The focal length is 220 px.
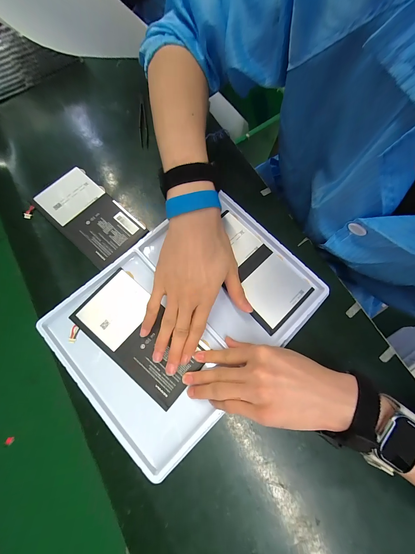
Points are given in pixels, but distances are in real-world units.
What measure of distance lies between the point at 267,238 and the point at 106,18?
378 mm

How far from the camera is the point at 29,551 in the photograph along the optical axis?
231 millimetres

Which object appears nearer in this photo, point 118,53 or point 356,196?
point 356,196

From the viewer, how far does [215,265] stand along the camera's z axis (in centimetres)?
25.3

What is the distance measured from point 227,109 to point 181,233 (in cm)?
52.0

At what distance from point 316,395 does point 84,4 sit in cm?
53.6

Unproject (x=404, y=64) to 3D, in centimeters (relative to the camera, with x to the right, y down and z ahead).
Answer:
(14.1, -15.2, 15.8)

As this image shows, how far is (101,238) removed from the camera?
327mm

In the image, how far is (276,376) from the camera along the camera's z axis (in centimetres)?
21.6

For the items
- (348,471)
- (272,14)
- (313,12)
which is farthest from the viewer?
(348,471)

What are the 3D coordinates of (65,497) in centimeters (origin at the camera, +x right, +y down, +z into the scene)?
(-16.3, 25.2, 25.3)

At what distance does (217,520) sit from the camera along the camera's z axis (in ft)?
0.797

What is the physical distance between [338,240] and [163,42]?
30.1 cm

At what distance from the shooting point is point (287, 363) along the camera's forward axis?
22.6 centimetres

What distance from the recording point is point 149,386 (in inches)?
10.82

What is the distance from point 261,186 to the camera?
39.8 centimetres

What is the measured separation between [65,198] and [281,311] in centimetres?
42.0

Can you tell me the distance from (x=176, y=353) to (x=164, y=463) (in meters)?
0.118

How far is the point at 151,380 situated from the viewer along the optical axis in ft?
0.909

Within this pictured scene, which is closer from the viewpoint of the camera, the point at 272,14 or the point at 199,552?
the point at 272,14

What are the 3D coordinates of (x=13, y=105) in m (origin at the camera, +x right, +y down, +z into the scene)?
(-0.339, -0.299, 0.387)

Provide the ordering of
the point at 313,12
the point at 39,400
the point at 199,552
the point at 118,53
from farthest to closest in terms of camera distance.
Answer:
the point at 118,53 > the point at 39,400 > the point at 199,552 > the point at 313,12

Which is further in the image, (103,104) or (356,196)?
(103,104)
